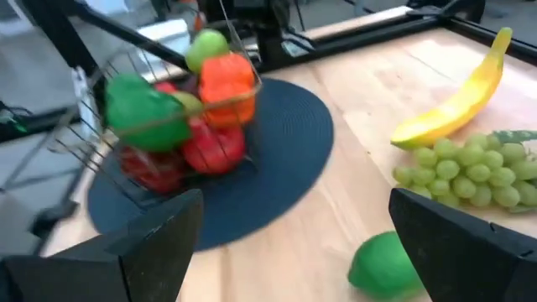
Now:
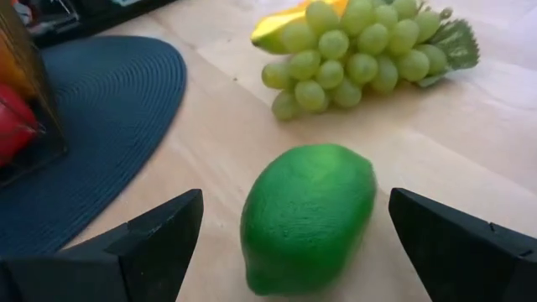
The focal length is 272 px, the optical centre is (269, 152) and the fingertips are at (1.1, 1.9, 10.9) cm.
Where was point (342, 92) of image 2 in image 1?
[446, 198]
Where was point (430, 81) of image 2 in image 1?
[522, 209]
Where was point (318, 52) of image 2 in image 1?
[435, 171]
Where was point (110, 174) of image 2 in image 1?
[280, 196]
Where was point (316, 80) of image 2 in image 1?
[429, 188]
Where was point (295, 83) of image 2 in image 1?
[413, 184]
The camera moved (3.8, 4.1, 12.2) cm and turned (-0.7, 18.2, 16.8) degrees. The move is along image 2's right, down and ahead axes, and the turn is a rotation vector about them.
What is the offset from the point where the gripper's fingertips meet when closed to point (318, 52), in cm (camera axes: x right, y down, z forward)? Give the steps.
In image 1: (435, 171)
Lens distortion: small
Without the rotation = (435, 171) rotated by (0.7, -18.2, -16.8) degrees = (332, 134)
Parallax in y = 134 - 52 = 82 px
Pixels from centre = 134 - 152 = -18 px
Depth = (focal length * move down - pixels from centre * move ahead) / parallax = (272 * 4.1 - (-18) * 12.2) / 82 = (1115.2 - (-219.6)) / 82 = 1334.8 / 82 = 16.3 cm
Right of the camera = (x - centre x) * depth / focal length = (318 - 269) * 16.3 / 272 = 2.9 cm
Down from the camera = (y - centre y) * depth / focal length = (52 - 152) * 16.3 / 272 = -6.0 cm
Offset = (right, down, depth) - fingertips = (2.9, -6.0, 16.3) - (1.1, 1.9, 10.9) = (1.8, -7.9, 5.4) cm
Between the fingers? no
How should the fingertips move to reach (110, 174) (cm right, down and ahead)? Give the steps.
In image 1: (280, 196)
Lens distortion: small
Without the rotation = (280, 196) rotated by (0.7, -18.2, -16.8) degrees = (205, 202)
Parallax in x = 205 - 110 = 95 px
Pixels from centre = 205 - 269 = -64 px
Depth = (focal length * move right - pixels from centre * move ahead) / parallax = (272 * 3.8 - (-64) * 12.2) / 95 = (1033.6 - (-780.8)) / 95 = 1814.4 / 95 = 19.1 cm
Right of the camera = (x - centre x) * depth / focal length = (110 - 269) * 19.1 / 272 = -11.2 cm
Down from the camera = (y - centre y) * depth / focal length = (174 - 152) * 19.1 / 272 = 1.5 cm
Offset = (right, down, depth) - fingertips = (-11.2, 1.5, 19.1) - (1.1, 1.9, 10.9) = (-12.3, -0.4, 8.2) cm
Between the fingers? no
